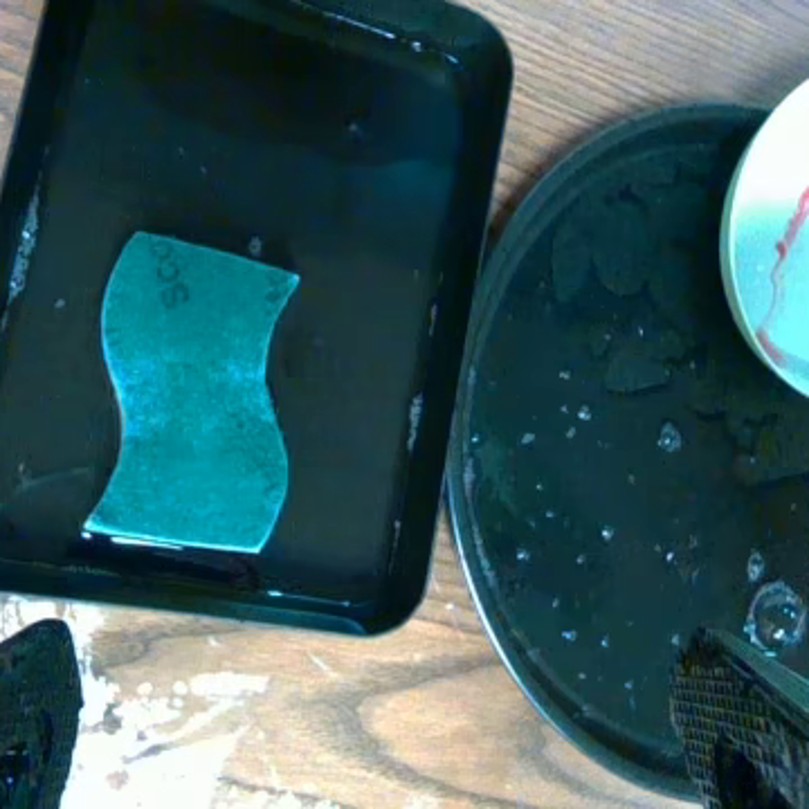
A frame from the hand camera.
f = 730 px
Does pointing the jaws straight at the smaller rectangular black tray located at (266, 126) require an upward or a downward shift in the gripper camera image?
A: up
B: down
A
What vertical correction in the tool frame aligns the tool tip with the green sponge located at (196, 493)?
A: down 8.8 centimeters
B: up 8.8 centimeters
A
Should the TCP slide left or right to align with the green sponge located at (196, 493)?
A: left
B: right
A
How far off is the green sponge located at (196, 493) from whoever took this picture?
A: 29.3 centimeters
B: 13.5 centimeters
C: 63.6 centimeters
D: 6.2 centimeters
A
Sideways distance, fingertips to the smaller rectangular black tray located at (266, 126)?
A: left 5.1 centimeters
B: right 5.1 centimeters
A
